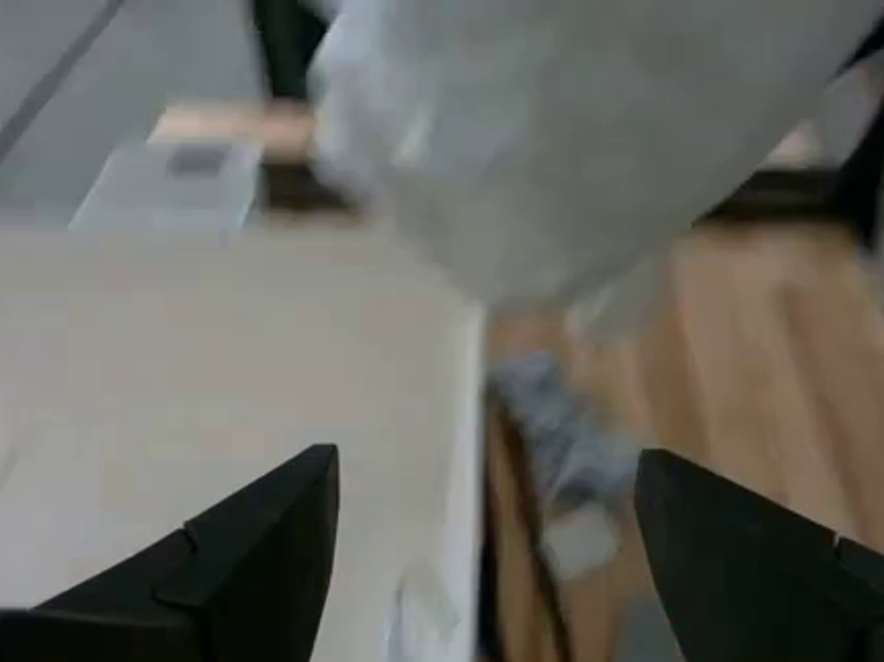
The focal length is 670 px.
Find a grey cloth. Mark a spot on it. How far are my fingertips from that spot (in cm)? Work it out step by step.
Where the fingertips would meet: at (494, 491), depth ≈ 11.0 cm
Grey cloth: at (581, 460), depth ≈ 46.7 cm
Ahead = object depth − fingertip depth = 46.7 − 11.0 = 35.7 cm
Right of the fingertips ≈ 9.4 cm
Down from the fingertips ≈ 4.1 cm
Total distance = √(ahead² + right² + down²) = √(35.7² + 9.4² + 4.1²) = 37.1 cm
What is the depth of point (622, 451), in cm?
46.9
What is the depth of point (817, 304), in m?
0.602
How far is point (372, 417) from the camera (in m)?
0.424
